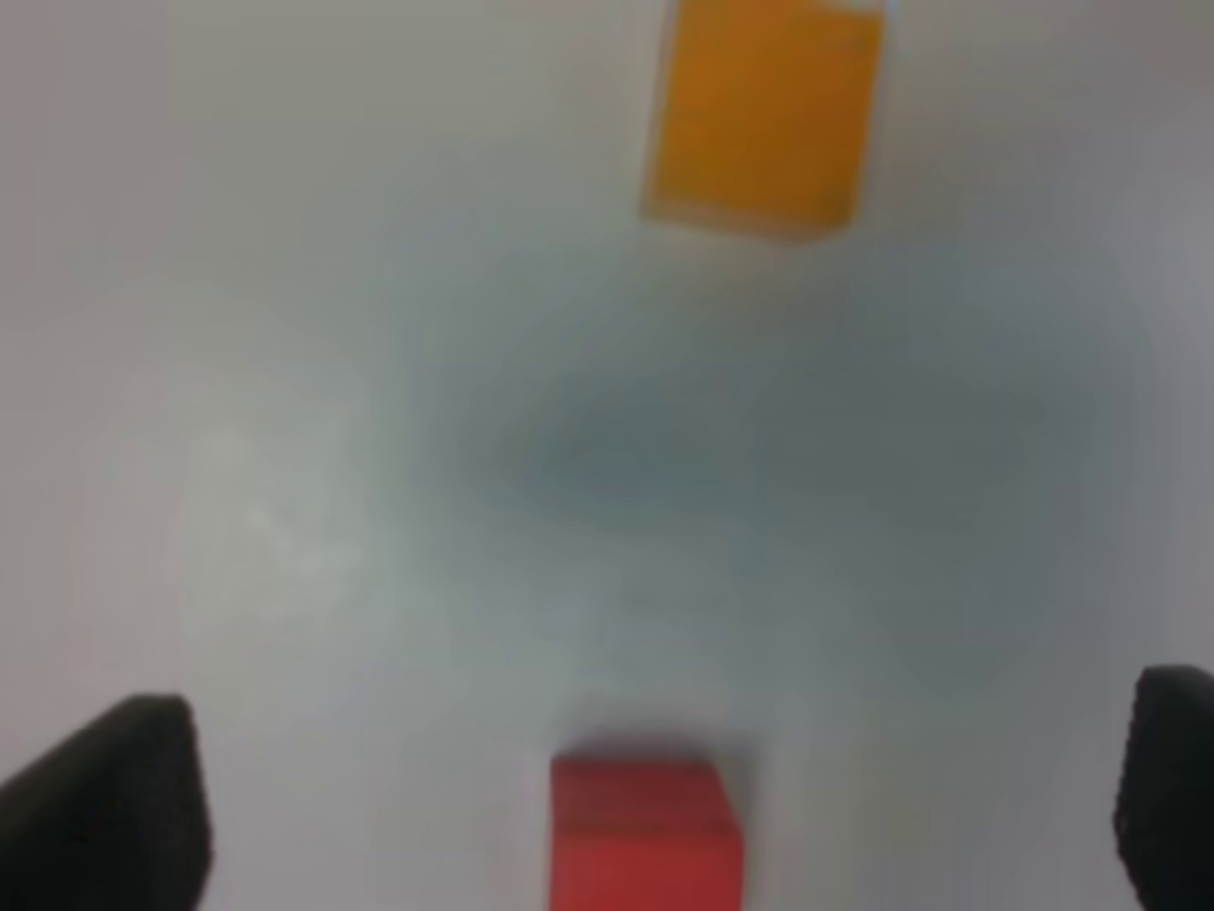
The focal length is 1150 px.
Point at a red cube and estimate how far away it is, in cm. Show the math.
Pixel: (643, 836)
Opposite edges: (552, 833), (742, 833)
Size in the image = 742 - 552 = 190 px
Physical size ≈ 3.9 cm
Depth = focal length × physical size / size in the image = 1150 × 3.9 / 190 = 23.6 cm
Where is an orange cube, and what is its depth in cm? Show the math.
Pixel: (767, 114)
Opposite edges: (657, 100), (866, 125)
Size in the image = √((866 - 657)² + (125 - 100)²) = 210 px
Physical size ≈ 4.1 cm
Depth = focal length × physical size / size in the image = 1150 × 4.1 / 210 = 22.5 cm
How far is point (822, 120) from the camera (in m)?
0.22
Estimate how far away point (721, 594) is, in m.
0.27
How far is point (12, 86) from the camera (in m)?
0.25
